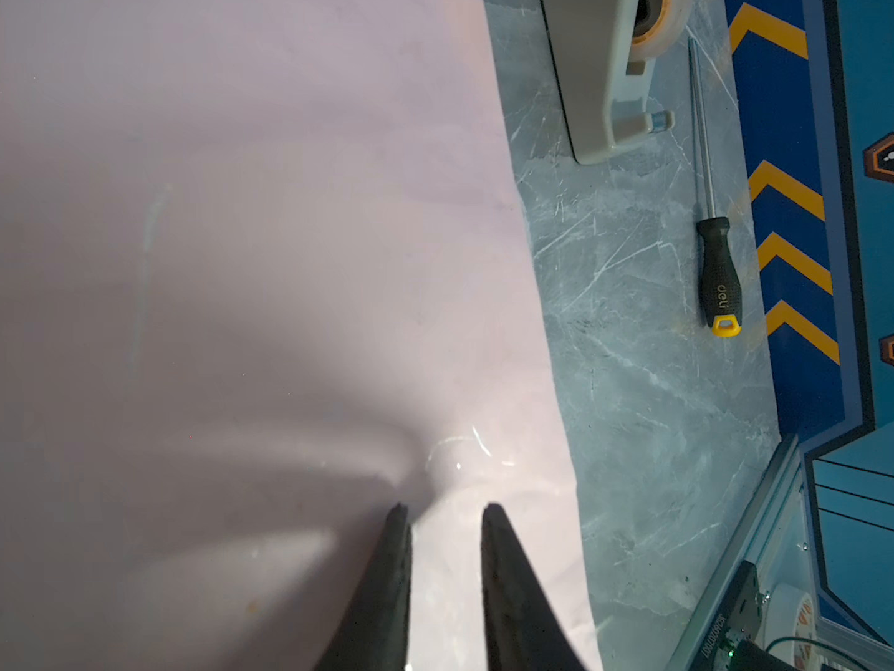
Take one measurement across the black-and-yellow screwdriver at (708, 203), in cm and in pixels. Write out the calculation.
True size ≈ 24.8 cm
Edges: (688, 41), (725, 337)
Size in the image = √((725 − 688)² + (337 − 41)²) = 298 px
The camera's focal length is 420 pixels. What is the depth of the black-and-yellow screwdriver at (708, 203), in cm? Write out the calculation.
Depth = focal length × true size / size in the image = 420 × 24.8 / 298 = 35.0 cm
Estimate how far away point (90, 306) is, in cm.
6.2
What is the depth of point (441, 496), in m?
0.103
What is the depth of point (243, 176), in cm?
7.6
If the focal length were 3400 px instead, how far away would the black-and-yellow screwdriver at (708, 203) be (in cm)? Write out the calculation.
Depth = focal length × true size / size in the image = 3400 × 24.8 / 298 = 283.0 cm
